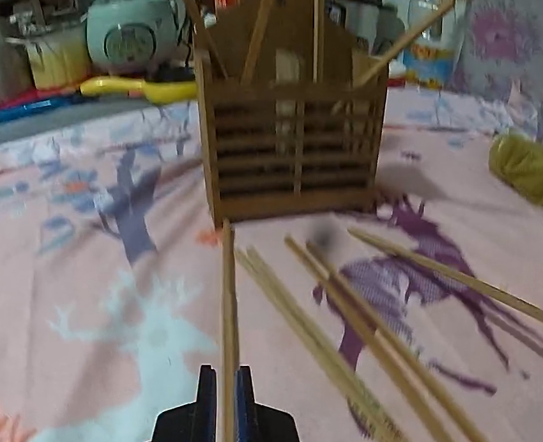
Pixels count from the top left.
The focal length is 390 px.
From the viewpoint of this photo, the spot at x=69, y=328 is 8.5 inches away.
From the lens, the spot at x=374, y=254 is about 11.6 inches away.
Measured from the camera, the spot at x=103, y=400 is 6.9 inches away.
